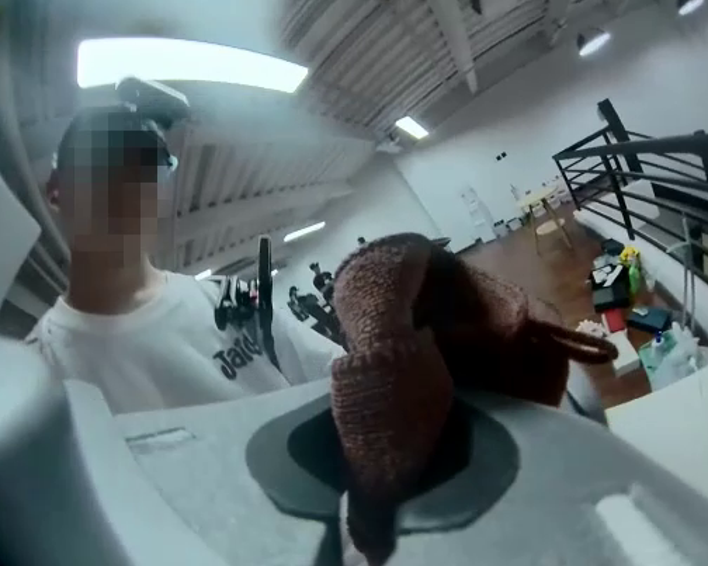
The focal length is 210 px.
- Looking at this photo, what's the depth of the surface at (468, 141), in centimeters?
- 325.6cm
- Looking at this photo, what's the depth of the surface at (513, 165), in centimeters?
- 301.1cm
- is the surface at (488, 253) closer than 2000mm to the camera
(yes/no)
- no
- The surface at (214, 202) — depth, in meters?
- 2.750m
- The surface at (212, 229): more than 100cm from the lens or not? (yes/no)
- yes
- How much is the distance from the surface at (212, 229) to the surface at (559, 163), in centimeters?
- 495.1cm
